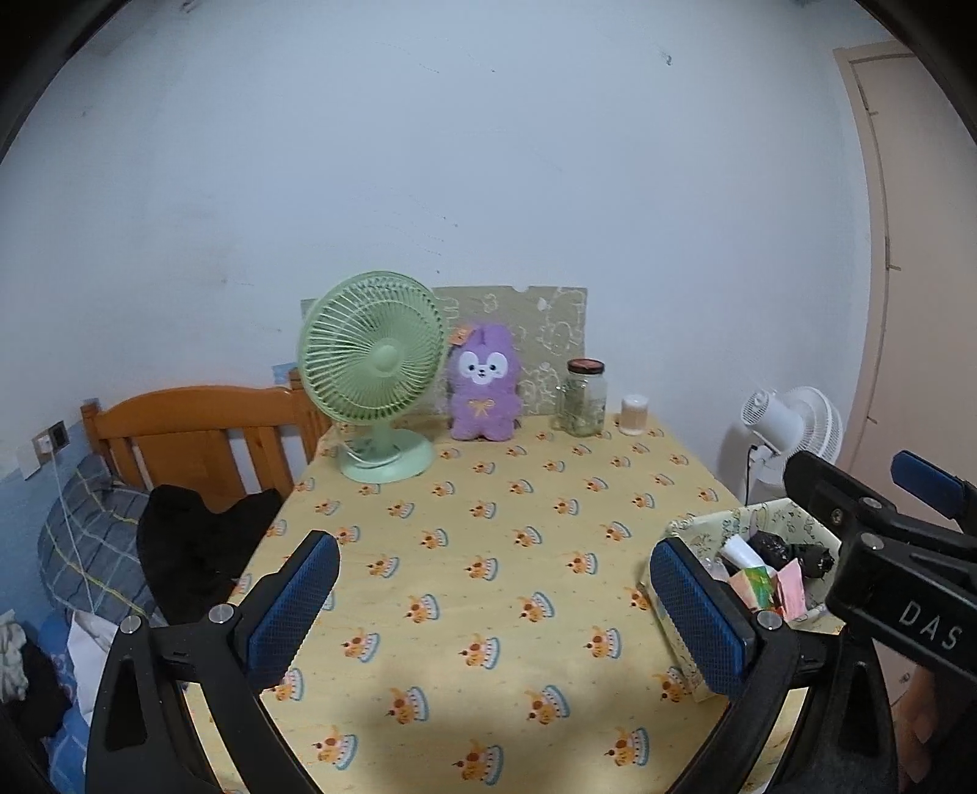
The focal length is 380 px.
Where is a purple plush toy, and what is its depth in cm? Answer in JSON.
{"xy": [483, 367], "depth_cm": 68.9}
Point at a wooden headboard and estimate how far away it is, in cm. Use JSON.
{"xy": [177, 428], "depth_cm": 72.1}
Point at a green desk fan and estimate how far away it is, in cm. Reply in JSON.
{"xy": [371, 342], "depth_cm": 45.8}
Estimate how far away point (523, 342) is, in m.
0.76
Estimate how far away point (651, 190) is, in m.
0.64
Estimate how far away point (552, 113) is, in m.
0.56
